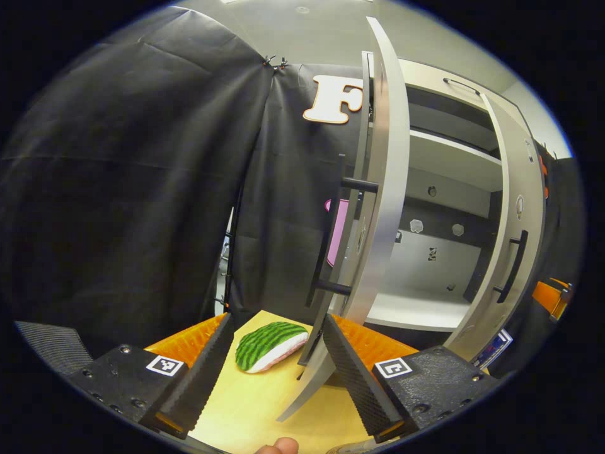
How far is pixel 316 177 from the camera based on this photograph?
80.5 cm

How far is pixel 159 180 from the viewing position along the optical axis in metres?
0.491

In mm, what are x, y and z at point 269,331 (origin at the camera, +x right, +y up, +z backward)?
(-102, -397, -581)

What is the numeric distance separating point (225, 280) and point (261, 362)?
1.903ft

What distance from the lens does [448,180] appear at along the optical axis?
572 mm

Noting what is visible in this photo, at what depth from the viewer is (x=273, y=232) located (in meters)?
0.866

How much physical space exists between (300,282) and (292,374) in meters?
0.455

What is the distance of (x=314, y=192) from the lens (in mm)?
810

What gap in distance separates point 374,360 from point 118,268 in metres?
0.660

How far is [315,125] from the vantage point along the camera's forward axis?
793mm

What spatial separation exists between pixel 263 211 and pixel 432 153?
70.7 cm

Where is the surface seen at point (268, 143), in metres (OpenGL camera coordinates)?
(-0.152, 0.450, -0.870)

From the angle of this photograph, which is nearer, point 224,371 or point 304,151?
point 224,371

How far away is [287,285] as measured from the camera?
86.5cm

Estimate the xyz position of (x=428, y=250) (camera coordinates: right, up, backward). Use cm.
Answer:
(44.1, -8.8, -59.9)

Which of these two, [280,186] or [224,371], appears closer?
[224,371]

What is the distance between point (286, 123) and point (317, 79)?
1.132 ft

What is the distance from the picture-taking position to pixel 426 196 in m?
0.604

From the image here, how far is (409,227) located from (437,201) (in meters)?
0.154

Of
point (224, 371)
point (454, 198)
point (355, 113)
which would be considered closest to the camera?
point (224, 371)

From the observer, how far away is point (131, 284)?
1.448ft

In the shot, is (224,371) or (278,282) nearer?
(224,371)

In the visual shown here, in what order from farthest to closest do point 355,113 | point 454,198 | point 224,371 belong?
point 355,113 → point 454,198 → point 224,371
